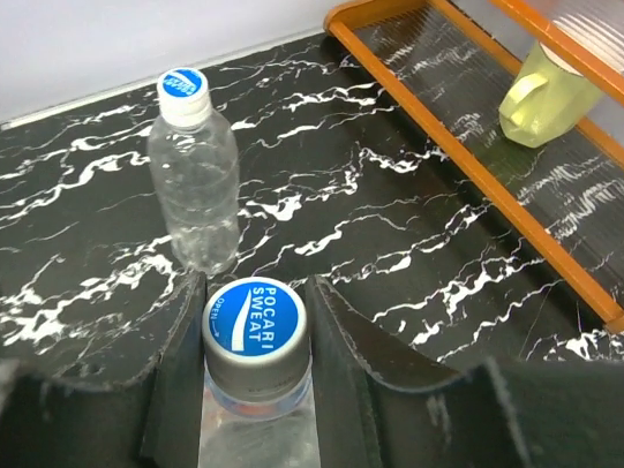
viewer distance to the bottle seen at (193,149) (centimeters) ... 29.3
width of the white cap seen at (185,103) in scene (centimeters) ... 3.0
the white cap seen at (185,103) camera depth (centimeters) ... 26.4
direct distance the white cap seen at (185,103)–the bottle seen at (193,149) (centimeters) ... 3.7
